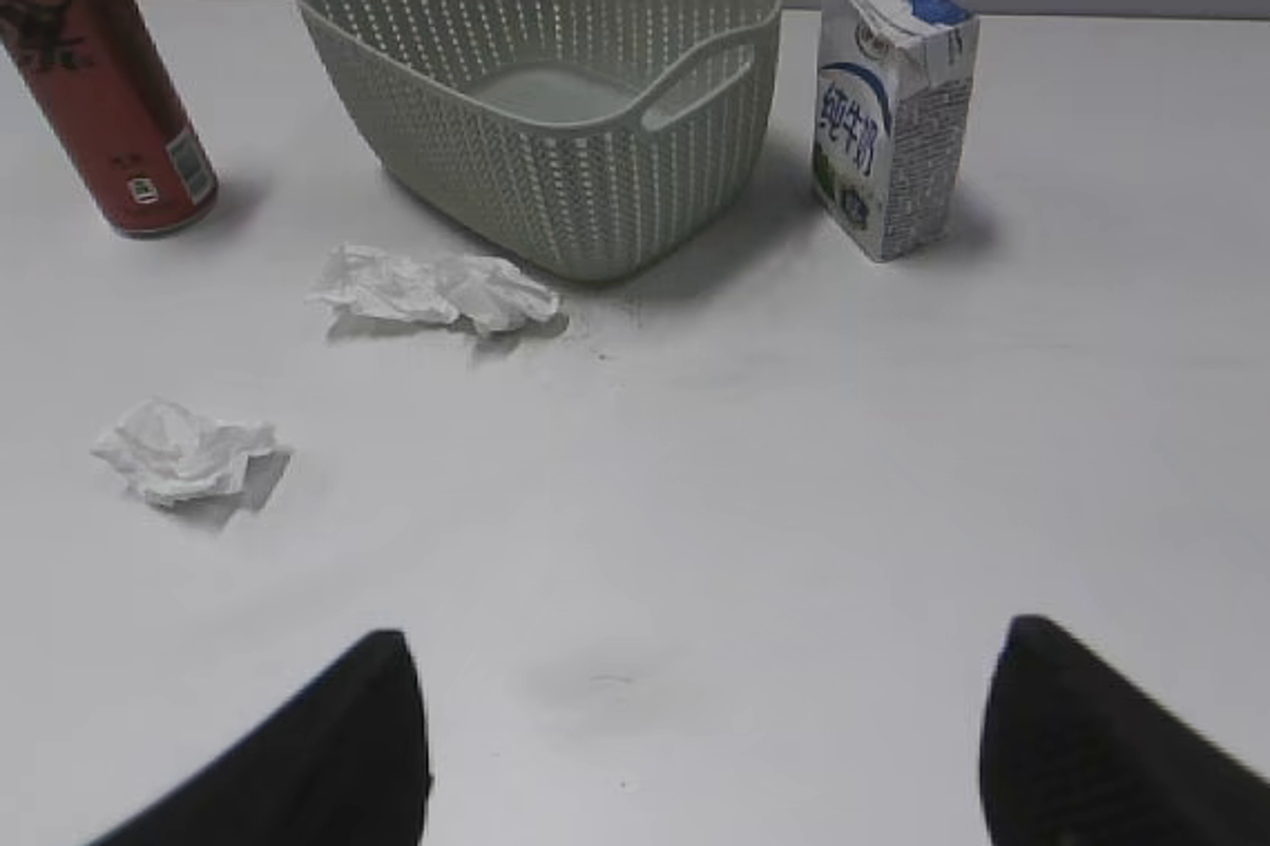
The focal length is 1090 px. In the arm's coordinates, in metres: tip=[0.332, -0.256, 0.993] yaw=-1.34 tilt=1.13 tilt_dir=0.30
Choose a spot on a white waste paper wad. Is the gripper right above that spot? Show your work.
White waste paper wad: at (369, 282)
Where the gripper would land: below the picture
Offset right in the picture ~ -0.166 m
Offset up in the picture ~ 0.318 m
Picture right, in the arm's axes = (cos(yaw), sin(yaw)) = (cos(-1.34), sin(-1.34)) = (0.229, -0.973)
Picture up, in the arm's axes = (-sin(yaw), cos(yaw)) = (0.973, 0.229)
Move = offset right * picture right + offset up * picture up = -0.166 * (0.229, -0.973) + 0.318 * (0.973, 0.229) = (0.271, 0.234) m
New position = tip + move = (0.332, -0.256) + (0.271, 0.234) = (0.603, -0.022) m
Length of the move = sqrt(0.271**2 + 0.234**2) = 0.358 m
Lined up (within 0.02 m)? 0.358 >= 0.02, so no
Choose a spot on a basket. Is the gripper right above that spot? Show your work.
Basket: at (583, 126)
Where the gripper would land: below the picture
Offset right in the picture ~ -0.056 m
Offset up in the picture ~ 0.311 m
Picture right, in the arm's axes = (cos(yaw), sin(yaw)) = (cos(-1.34), sin(-1.34)) = (0.229, -0.973)
Picture up, in the arm's axes = (-sin(yaw), cos(yaw)) = (0.973, 0.229)
Move = offset right * picture right + offset up * picture up = -0.056 * (0.229, -0.973) + 0.311 * (0.973, 0.229) = (0.290, 0.126) m
New position = tip + move = (0.332, -0.256) + (0.290, 0.126) = (0.622, -0.130) m
Length of the move = sqrt(0.290**2 + 0.126**2) = 0.316 m
Lined up (within 0.02 m)? 0.316 >= 0.02, so no
